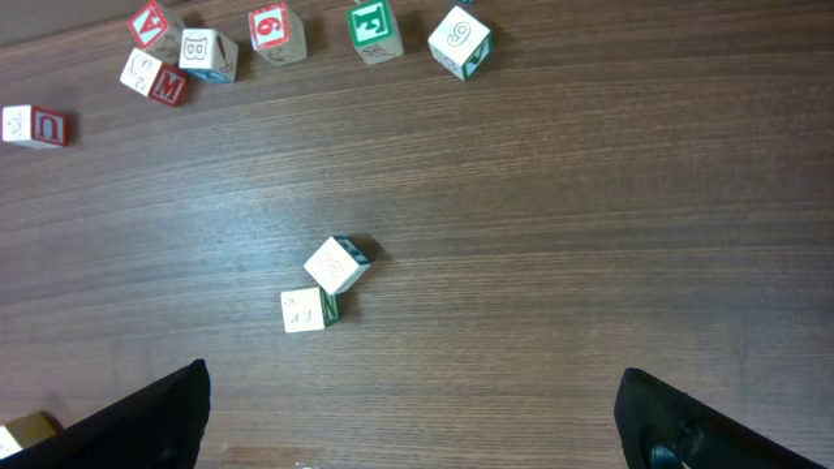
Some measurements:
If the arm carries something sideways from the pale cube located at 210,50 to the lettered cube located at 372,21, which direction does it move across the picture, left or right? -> right
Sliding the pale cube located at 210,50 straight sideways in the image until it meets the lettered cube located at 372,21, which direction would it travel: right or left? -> right
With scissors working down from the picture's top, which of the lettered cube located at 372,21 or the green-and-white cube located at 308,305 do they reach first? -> the lettered cube
